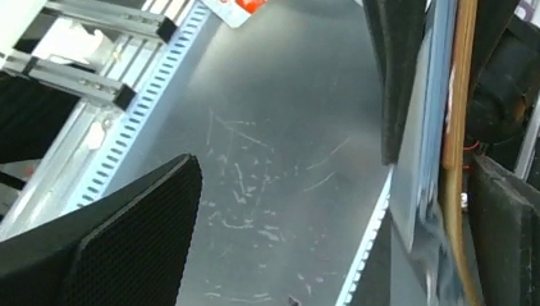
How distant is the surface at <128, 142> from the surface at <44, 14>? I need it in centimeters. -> 32 centimeters
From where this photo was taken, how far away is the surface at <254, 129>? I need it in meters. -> 0.66 meters
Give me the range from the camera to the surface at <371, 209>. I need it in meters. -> 0.55 meters
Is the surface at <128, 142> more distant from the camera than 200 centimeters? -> nope
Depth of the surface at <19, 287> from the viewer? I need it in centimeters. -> 8 centimeters
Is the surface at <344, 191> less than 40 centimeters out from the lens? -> nope
